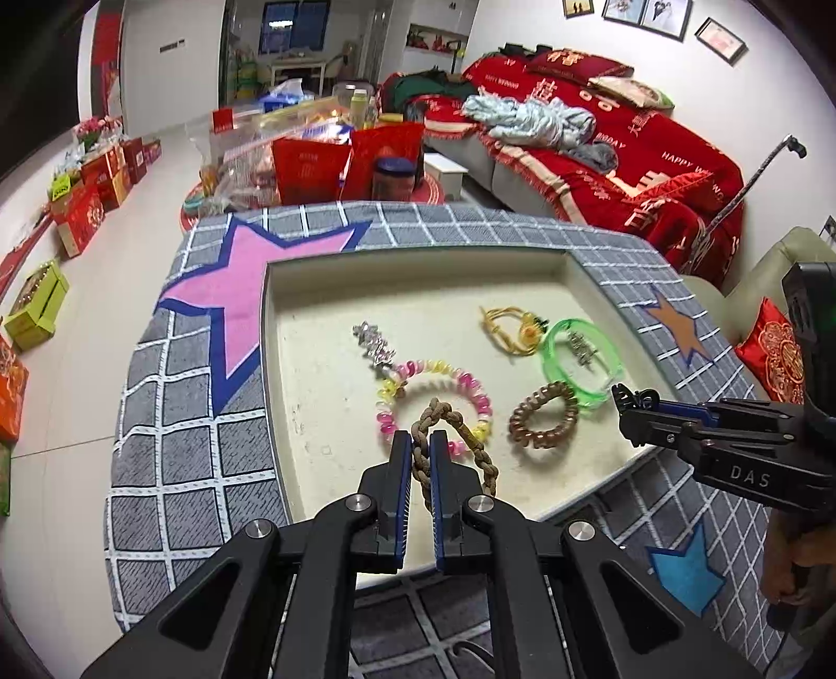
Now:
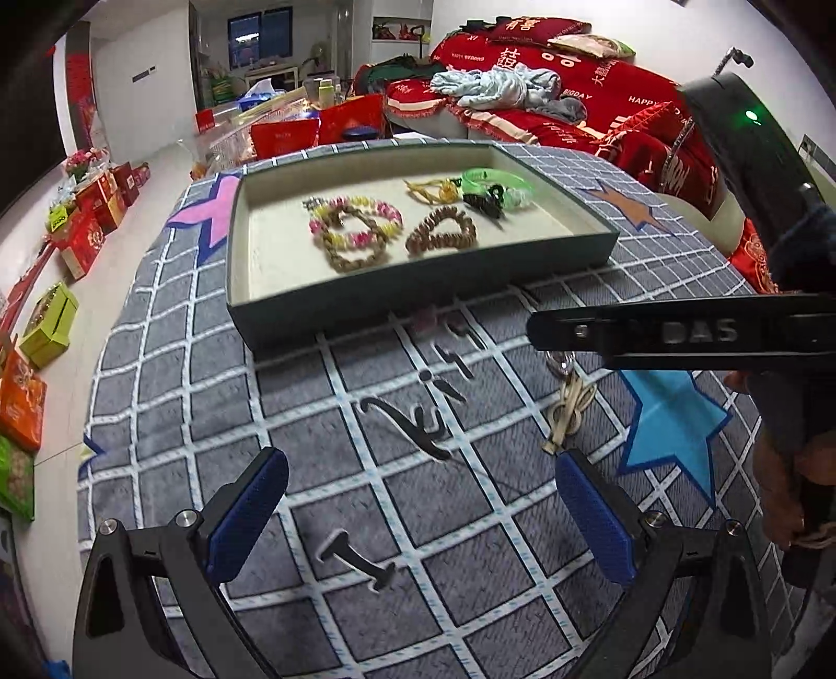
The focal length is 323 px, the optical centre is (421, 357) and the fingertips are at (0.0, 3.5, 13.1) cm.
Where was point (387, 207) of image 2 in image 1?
[472, 384]
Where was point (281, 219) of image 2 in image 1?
[323, 346]
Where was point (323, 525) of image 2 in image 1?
out of view
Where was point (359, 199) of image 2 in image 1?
[437, 365]
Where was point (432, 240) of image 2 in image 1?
[533, 436]
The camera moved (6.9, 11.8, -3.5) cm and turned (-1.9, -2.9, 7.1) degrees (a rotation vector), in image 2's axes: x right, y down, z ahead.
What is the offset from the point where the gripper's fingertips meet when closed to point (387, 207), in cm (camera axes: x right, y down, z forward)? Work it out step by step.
In image 1: (472, 384)
Lens distortion: too large to triangulate
Depth by eye ≈ 24.4 cm
Right of the camera ≈ -2.8 cm
Down from the camera ≈ -12.3 cm
From the fingertips = (right, down, depth) - fingertips = (-2.8, -12.3, 24.4) - (0.0, 3.5, 13.1) = (-2.8, -15.8, 11.3) cm
Would the fingertips close on that exact spot? no
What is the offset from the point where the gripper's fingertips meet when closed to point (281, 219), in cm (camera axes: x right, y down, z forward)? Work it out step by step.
In image 1: (323, 346)
Lens distortion: too large to triangulate
Depth by eye ≈ 25.1 cm
Right of the camera ≈ -12.6 cm
Down from the camera ≈ -12.4 cm
From the fingertips = (right, down, depth) - fingertips = (-12.6, -12.4, 25.1) - (0.0, 3.5, 13.1) = (-12.6, -15.9, 12.0) cm
Would the fingertips close on that exact spot? no
